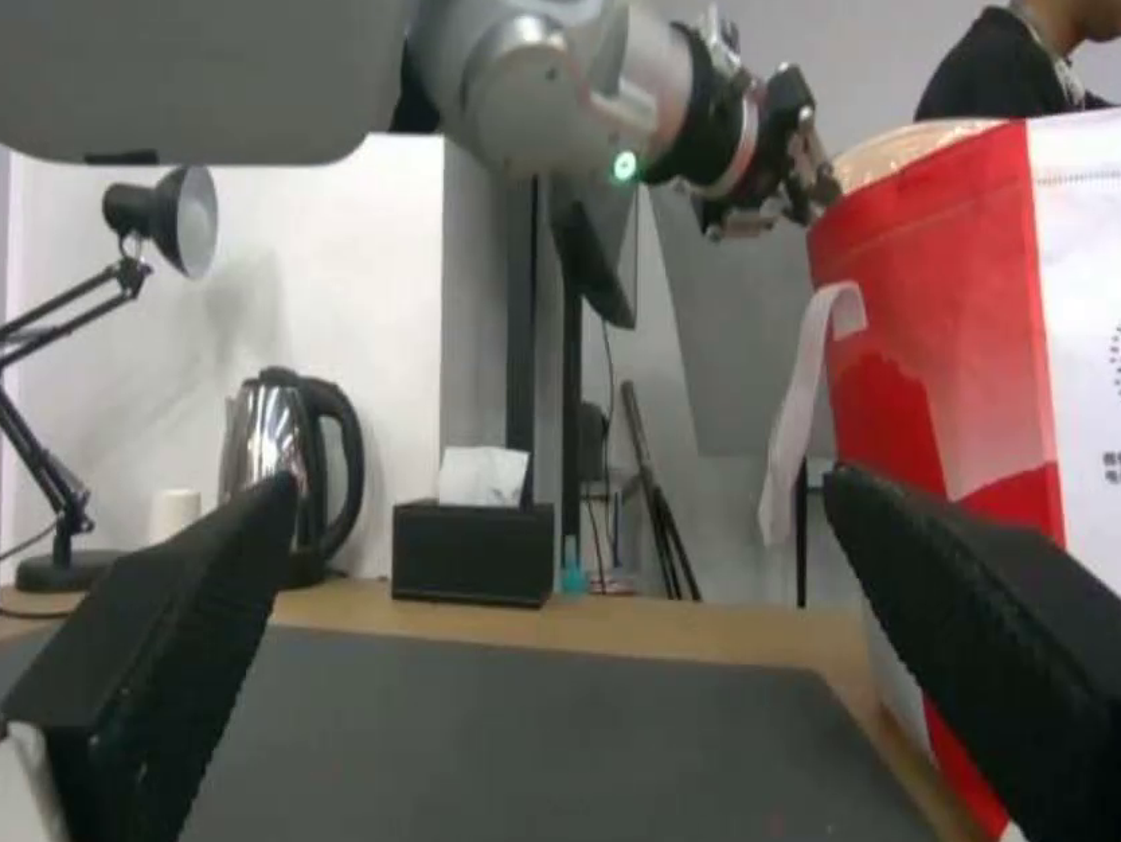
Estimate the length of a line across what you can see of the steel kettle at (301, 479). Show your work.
Physical span: about 19.3 cm
Opposite edges: (220, 471), (363, 486)
Apparent span = sqrt((363 - 220)^2 + (486 - 471)^2) = 144 px
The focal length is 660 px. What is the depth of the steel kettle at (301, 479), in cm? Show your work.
Depth = focal length * physical span / apparent span = 660 * 19.3 / 144 = 88.5 cm
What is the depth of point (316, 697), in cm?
51.1
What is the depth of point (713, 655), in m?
0.641
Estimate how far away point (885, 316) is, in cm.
34.9
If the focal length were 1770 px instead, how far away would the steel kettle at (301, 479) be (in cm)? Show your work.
Depth = focal length * physical span / apparent span = 1770 * 19.3 / 144 = 237.2 cm
